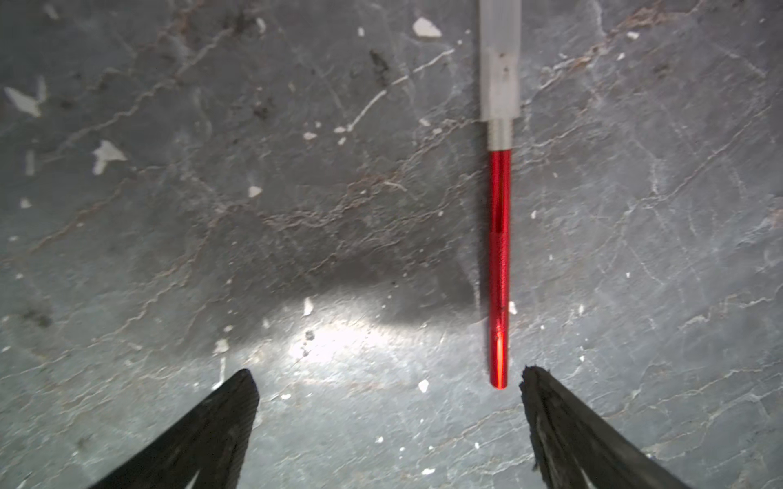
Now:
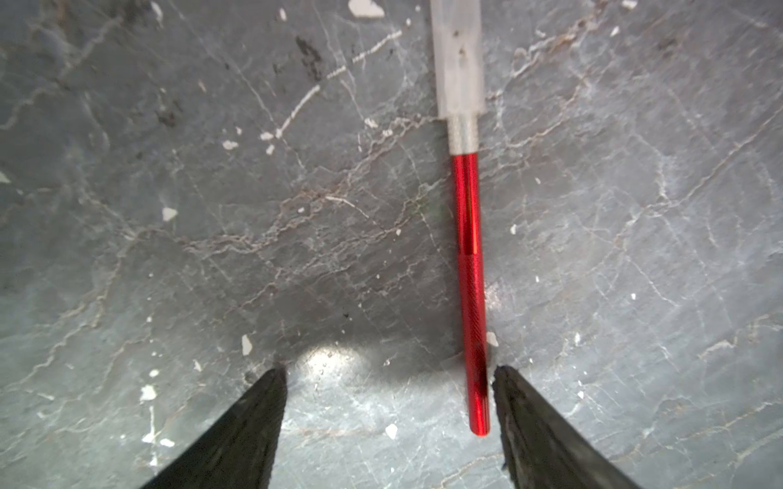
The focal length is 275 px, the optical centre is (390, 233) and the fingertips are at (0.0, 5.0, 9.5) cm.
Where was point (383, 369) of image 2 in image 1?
[420, 331]
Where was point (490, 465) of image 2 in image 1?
[504, 418]
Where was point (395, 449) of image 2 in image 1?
[425, 402]
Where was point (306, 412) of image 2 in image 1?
[353, 367]
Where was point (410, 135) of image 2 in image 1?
[455, 134]
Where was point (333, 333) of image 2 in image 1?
[381, 298]
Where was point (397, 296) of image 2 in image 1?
[436, 268]
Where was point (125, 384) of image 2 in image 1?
[203, 337]
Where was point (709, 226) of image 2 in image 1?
[690, 217]
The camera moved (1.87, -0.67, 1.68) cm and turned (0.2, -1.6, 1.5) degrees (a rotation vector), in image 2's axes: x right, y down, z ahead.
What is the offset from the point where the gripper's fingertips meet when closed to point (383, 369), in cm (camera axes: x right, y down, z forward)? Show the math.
Same point in image 1: (420, 331)
Lens distortion: small
With the camera's turn undone = (420, 331) rotated by (-0.2, 1.6, -1.5) degrees = (430, 332)
Shift in x = 430 - 383 = 47 px
Pixels from centre = 430 - 390 = 40 px
Depth = (focal length * move right - pixels from centre * move ahead) / shift = (275 * 1.87 - 40 * 1.68) / 47 = (514.25 - 67.2) / 47 = 447.05 / 47 = 9.5 cm
Right of the camera: about -0.3 cm
Down from the camera: about 4.4 cm
From the fingertips = (right, down, depth) - fingertips = (-0.3, 4.4, 9.5) - (0.0, 5.0, 9.5) = (-0.3, -0.6, 0.0) cm
Between the fingers? yes
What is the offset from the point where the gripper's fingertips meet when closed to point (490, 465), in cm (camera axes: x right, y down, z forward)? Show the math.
Same point in image 1: (504, 418)
Lens distortion: small
With the camera's turn undone = (504, 418) rotated by (-0.2, 1.6, -1.5) degrees = (518, 419)
Shift in y = 419 - 465 = -46 px
Pixels from centre = 419 - 233 = 186 px
Depth = (focal length * move down - pixels from centre * move ahead) / shift = (275 * (-0.67) - 186 * 1.68) / (-46) = (-184.25 - 312.48) / (-46) = -496.73 / (-46) = 10.8 cm
Right of the camera: about 3.9 cm
Down from the camera: about 8.5 cm
From the fingertips = (right, down, depth) - fingertips = (3.9, 8.5, 10.8) - (0.0, 5.0, 9.5) = (3.9, 3.5, 1.3) cm
Between the fingers? no
